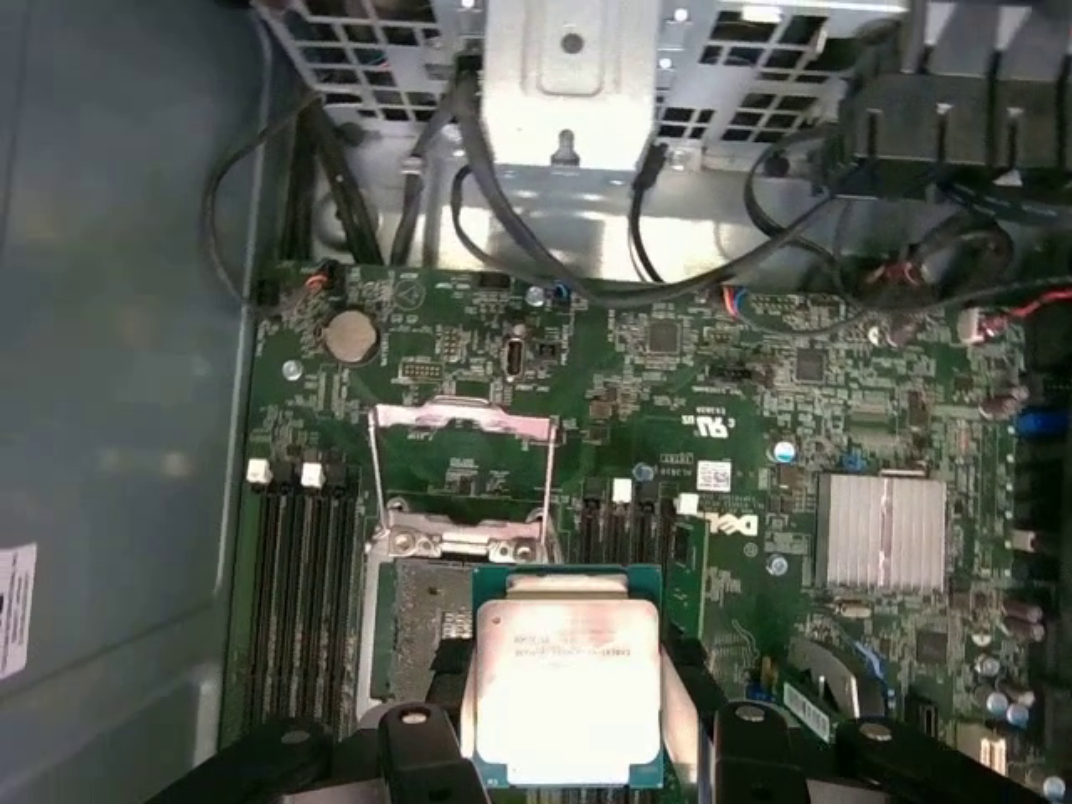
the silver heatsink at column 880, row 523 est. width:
5 cm
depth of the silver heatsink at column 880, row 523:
25 cm
